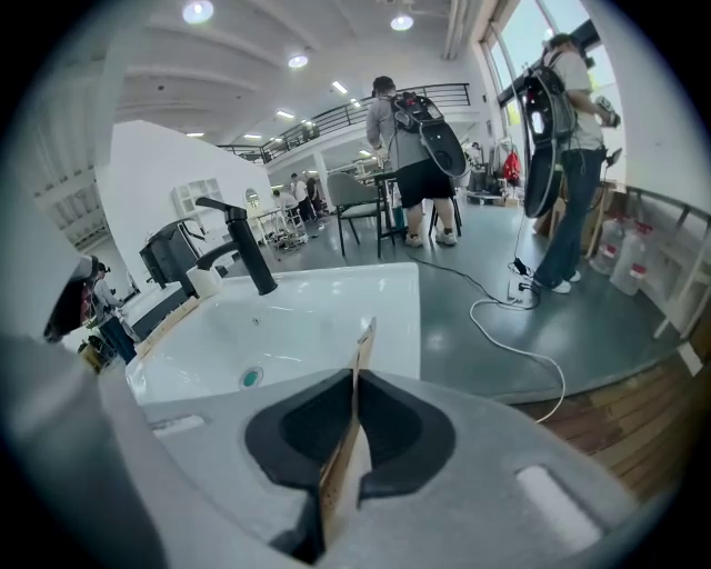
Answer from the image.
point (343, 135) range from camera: 4425 millimeters.
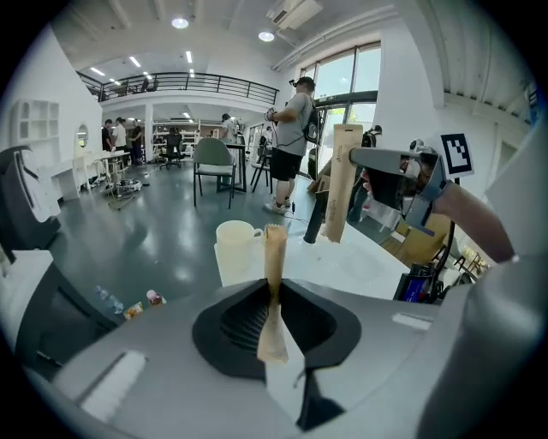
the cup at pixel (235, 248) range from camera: 255 millimeters.
